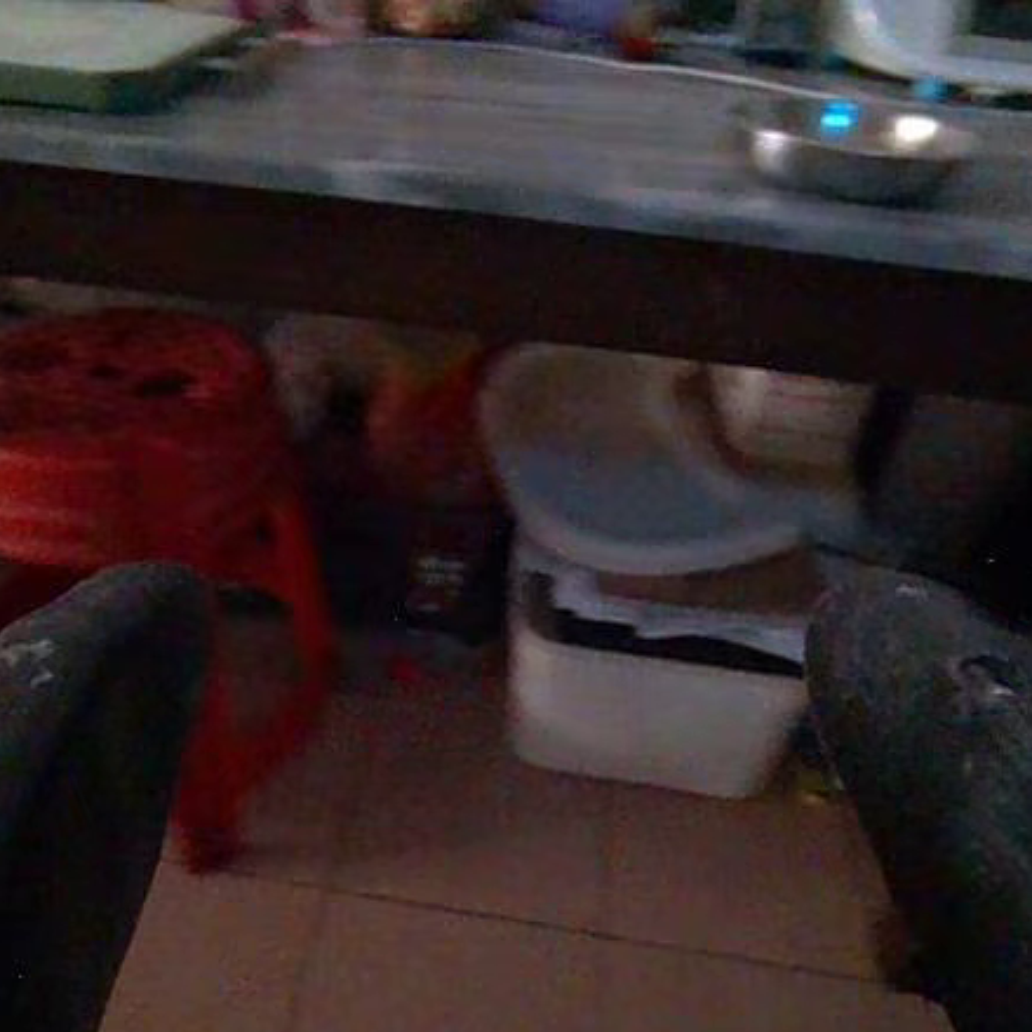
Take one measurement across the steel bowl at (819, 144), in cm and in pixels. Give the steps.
Actual size ≈ 10.7 cm
Endpoints: (743, 133), (957, 166)
Size in the image = √((957 − 743)² + (166 − 133)²) = 217 px
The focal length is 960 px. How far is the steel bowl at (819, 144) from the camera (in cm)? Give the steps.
Depth = focal length × actual size ÷ size in the image = 960 × 10.7 ÷ 217 = 47.3 cm
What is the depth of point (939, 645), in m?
0.08
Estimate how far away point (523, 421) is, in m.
1.06
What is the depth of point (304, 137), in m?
0.49
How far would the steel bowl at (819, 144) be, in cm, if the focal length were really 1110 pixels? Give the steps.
Depth = focal length × actual size ÷ size in the image = 1110 × 10.7 ÷ 217 = 54.7 cm
